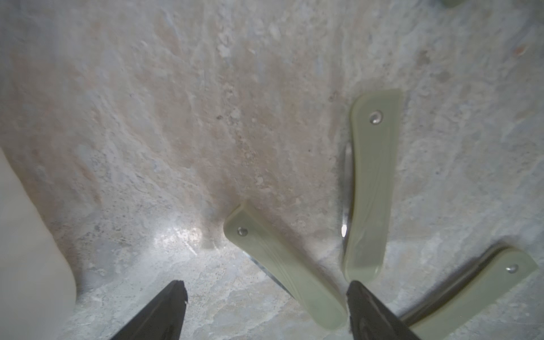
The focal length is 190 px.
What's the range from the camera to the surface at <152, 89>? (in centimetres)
9.1 centimetres
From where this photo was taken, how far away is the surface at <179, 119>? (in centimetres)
9.5 centimetres
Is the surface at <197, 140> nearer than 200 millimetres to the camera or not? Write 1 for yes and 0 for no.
1
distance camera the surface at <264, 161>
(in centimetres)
10.1 centimetres
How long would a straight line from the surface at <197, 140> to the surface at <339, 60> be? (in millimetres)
77 millimetres
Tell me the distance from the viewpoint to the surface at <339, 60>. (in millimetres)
88 millimetres
